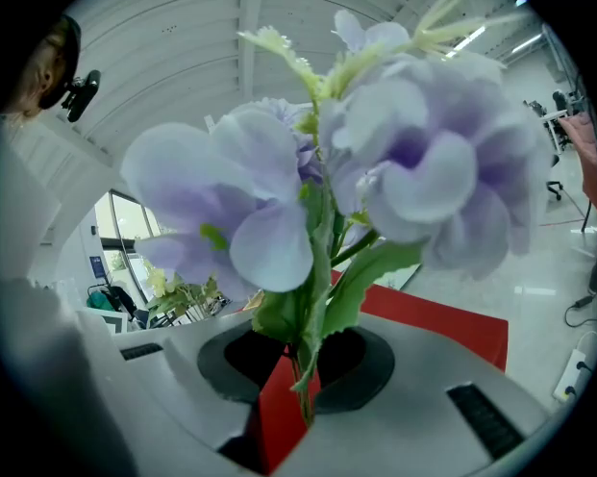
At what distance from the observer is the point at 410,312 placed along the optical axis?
0.768ft

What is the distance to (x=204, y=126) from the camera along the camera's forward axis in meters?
0.777

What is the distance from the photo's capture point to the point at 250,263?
2.27 inches

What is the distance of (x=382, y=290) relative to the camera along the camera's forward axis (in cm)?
34.3
